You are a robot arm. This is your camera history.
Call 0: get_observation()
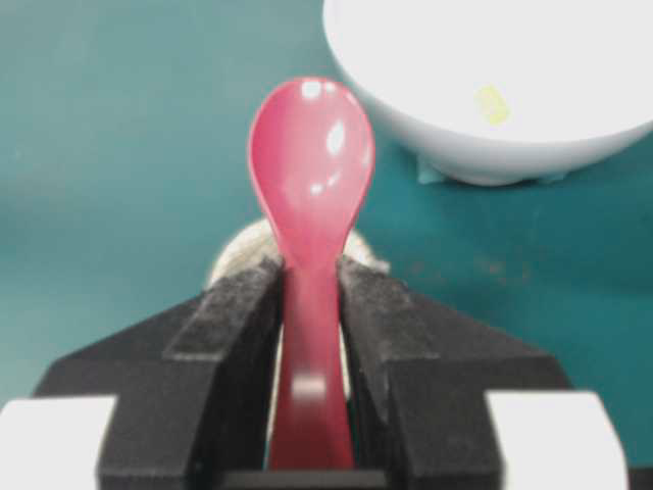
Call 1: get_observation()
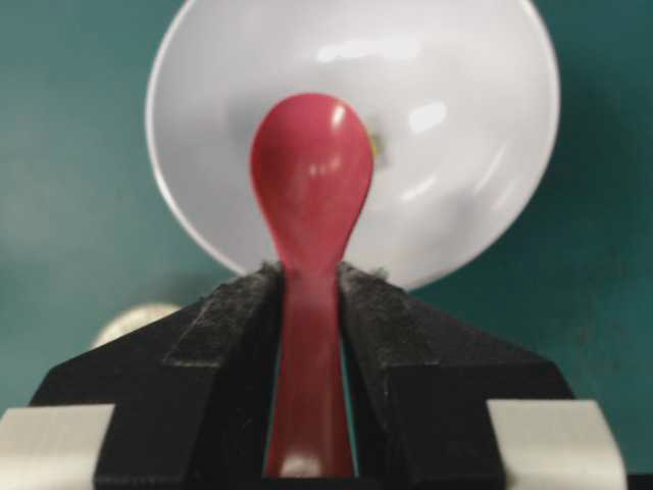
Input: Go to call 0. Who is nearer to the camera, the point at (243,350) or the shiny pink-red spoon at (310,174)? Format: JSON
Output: {"result": "point at (243,350)"}
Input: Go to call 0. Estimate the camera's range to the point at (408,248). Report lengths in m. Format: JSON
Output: {"result_m": 0.282}
